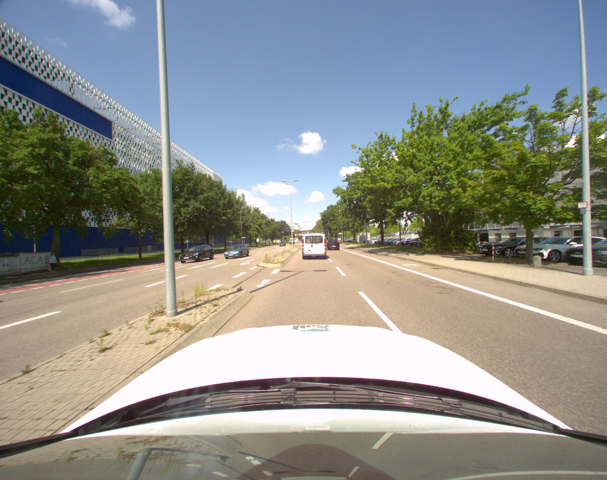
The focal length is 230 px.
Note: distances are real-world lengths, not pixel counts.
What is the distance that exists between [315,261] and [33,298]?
12602mm

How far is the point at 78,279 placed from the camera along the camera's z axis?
13080 mm

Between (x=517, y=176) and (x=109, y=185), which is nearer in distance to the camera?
(x=517, y=176)

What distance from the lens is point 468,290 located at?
658 centimetres

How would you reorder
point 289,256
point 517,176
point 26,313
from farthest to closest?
point 289,256, point 517,176, point 26,313

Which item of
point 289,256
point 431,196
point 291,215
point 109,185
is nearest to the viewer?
point 431,196

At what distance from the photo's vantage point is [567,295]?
5.80 meters

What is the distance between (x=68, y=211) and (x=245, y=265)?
18592 millimetres

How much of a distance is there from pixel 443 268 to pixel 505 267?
2387mm

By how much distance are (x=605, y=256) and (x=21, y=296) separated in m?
23.4

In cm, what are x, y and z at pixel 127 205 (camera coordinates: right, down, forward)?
(-2046, -369, 2584)

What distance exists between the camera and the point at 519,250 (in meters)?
13.3

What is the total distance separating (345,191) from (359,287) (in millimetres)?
25929

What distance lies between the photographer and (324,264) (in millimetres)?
13638

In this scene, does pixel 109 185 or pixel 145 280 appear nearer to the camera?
pixel 145 280

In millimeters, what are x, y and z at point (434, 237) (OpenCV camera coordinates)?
(10755, -99, 19298)

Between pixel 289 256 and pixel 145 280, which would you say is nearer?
pixel 145 280

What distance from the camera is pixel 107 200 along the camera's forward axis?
770 inches

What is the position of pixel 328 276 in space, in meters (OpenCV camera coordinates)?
(0.86, 1.53, 9.31)

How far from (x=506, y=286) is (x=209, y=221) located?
4056 centimetres

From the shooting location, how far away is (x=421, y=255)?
1713 cm

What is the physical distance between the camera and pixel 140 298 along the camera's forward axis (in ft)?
22.0

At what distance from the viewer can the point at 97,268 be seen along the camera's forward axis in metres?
20.2
